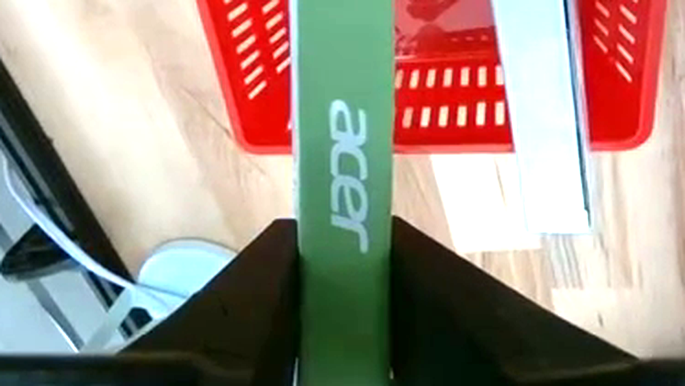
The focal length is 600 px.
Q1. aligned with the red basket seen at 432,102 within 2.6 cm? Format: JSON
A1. {"result": false}

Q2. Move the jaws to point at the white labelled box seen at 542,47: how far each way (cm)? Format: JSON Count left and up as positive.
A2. {"left_cm": -4.5, "up_cm": 3.1}

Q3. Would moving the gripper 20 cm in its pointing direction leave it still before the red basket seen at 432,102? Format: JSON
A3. {"result": false}

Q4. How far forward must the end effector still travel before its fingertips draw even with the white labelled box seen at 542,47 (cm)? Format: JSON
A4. {"result_cm": 3.2}

